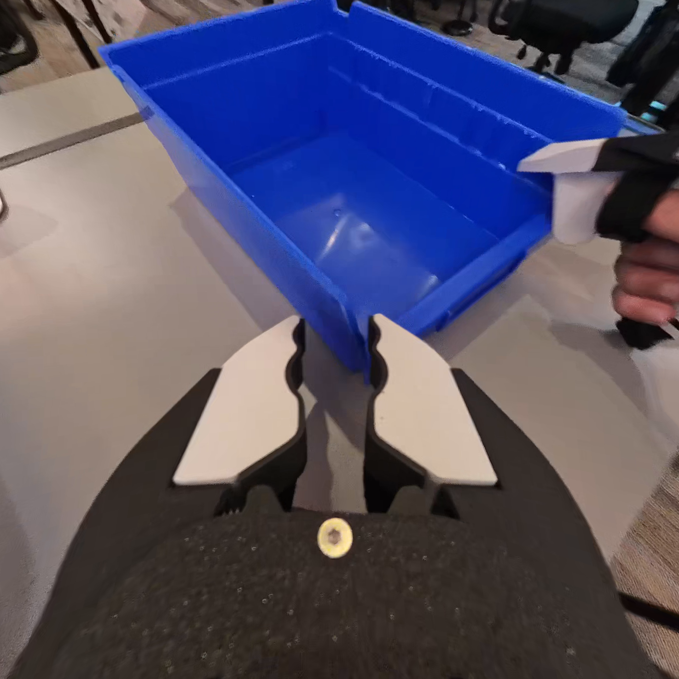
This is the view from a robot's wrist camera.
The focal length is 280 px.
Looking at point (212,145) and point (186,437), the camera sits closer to point (186,437).
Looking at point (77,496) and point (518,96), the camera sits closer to point (77,496).
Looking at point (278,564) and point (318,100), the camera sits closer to point (278,564).
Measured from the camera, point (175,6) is 251cm away.
